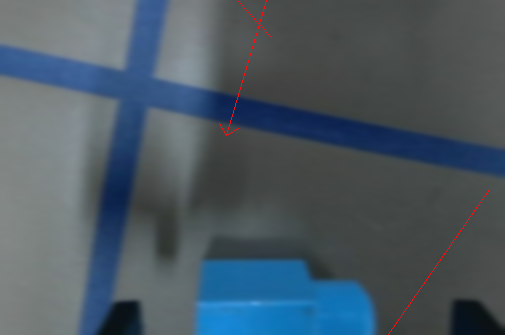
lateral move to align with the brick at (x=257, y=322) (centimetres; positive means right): -1.3
